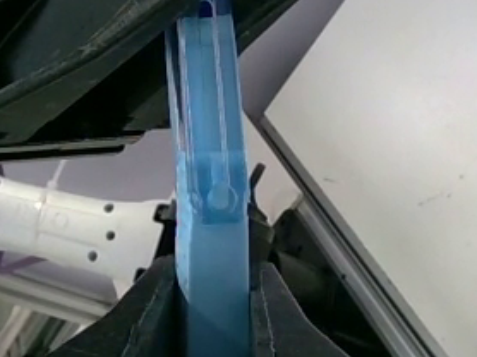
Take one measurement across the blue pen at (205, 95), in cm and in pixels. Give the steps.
Real size ≈ 1.3 cm
Opposite edges: (171, 98), (239, 94)
Size in pixels = √((239 - 171)² + (98 - 94)²) = 68 px
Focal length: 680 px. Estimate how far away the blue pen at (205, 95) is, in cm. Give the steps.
Distance from the camera = focal length · real size / size in pixels = 680 · 1.3 / 68 = 13.0 cm
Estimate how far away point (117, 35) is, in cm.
12.8
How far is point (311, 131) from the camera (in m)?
0.637
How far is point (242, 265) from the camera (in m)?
0.123
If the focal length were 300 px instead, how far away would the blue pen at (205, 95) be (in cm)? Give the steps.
Distance from the camera = focal length · real size / size in pixels = 300 · 1.3 / 68 = 5.7 cm
